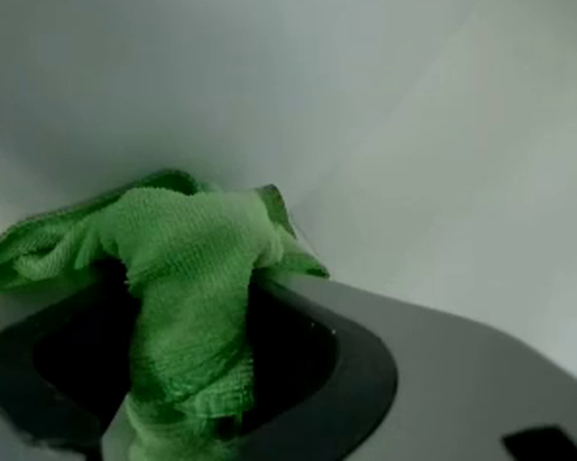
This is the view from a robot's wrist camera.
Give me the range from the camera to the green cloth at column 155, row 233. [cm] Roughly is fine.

Approximately 8 centimeters.

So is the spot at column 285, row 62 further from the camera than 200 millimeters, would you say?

no

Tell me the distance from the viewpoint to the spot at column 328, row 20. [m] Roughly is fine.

The depth is 0.08 meters.

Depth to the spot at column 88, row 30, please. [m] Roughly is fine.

The spot at column 88, row 30 sits about 0.05 meters away.

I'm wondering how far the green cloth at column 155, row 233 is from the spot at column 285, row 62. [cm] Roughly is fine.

I get 7 centimeters.

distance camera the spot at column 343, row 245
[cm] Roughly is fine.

Somewhere near 21 centimeters.

